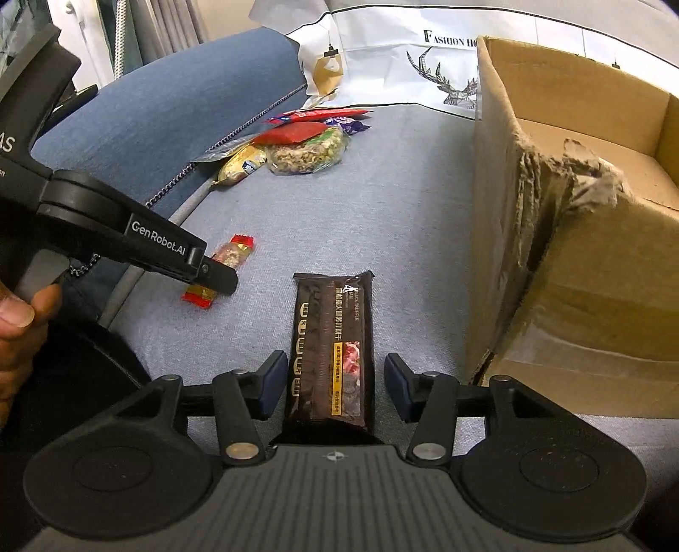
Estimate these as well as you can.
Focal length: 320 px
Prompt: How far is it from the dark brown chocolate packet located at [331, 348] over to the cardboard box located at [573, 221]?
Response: 113 millimetres.

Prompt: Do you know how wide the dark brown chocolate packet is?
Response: 37 millimetres.

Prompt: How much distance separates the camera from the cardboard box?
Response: 60 millimetres.

